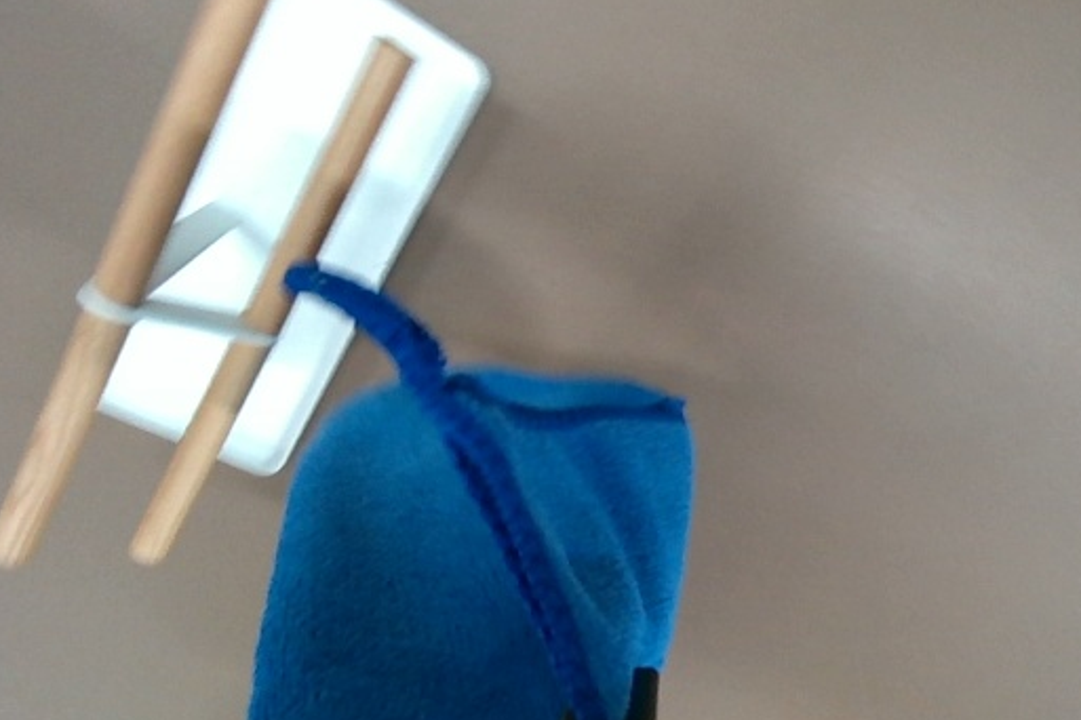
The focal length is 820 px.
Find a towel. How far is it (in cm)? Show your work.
Pixel: (481, 556)
Edge pixels: (277, 553), (677, 601)
Size in the image = sqrt((677 - 277)**2 + (601 - 553)**2) = 403 px
Real size ~ 9.1 cm
Distance from the camera = focal length * real size / size in the image = 820 * 9.1 / 403 = 18.5 cm
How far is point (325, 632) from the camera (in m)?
0.17
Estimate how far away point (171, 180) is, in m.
0.26
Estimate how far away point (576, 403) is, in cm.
21.6
